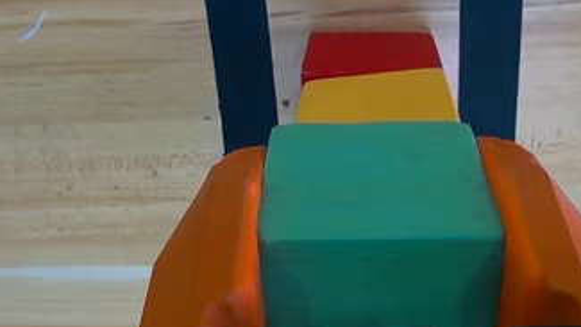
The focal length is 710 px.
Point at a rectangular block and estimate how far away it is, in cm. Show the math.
Position in the image: (378, 227)
Edges: (260, 239), (503, 235)
Size in the image = √((503 − 260)² + (239 − 235)²) = 243 px
Actual size ≈ 3.9 cm
Distance = focal length × actual size / size in the image = 710 × 3.9 / 243 = 11.4 cm
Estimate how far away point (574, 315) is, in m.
0.095
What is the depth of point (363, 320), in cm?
12.0
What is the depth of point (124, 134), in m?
0.249
